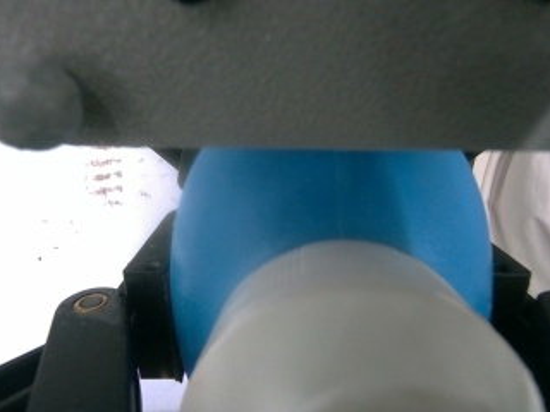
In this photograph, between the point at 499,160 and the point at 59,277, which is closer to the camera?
the point at 59,277

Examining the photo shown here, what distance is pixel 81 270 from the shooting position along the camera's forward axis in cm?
30.6

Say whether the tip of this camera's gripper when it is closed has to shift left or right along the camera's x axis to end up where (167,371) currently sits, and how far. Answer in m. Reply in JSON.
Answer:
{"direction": "left", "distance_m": 0.035}

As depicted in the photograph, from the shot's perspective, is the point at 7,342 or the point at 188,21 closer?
the point at 188,21

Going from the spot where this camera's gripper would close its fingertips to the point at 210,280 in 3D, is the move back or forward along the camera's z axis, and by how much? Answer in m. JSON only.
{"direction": "back", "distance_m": 0.034}

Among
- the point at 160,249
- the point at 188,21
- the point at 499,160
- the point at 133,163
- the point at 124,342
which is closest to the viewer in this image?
the point at 188,21

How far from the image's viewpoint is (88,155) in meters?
0.294

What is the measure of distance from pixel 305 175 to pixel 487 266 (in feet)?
0.157

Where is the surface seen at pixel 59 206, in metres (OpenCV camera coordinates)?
(-0.174, 0.001, 0.299)

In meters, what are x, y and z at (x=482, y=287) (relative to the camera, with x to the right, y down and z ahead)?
(0.047, 0.018, 0.084)

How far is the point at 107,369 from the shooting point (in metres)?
0.065

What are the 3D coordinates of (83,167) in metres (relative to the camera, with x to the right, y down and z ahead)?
(-0.153, -0.031, 0.295)

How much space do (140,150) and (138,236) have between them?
0.070 metres

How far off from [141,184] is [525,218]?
0.347m

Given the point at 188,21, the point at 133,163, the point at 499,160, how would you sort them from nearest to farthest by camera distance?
1. the point at 188,21
2. the point at 133,163
3. the point at 499,160

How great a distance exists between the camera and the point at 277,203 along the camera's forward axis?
0.256ft

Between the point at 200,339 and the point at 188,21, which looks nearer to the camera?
the point at 188,21

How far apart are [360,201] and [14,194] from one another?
315mm

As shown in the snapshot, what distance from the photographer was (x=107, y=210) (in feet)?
0.984

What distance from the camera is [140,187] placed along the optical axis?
29.8 centimetres

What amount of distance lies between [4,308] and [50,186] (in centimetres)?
11.4

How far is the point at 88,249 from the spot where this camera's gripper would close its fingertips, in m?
0.252

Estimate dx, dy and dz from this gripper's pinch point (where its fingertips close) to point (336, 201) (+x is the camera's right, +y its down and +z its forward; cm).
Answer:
(0.4, -0.9, -3.7)

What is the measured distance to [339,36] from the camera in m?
0.043

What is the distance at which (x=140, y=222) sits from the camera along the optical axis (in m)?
0.302

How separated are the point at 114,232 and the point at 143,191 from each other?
0.042 m

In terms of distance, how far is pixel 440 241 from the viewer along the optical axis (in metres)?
0.080
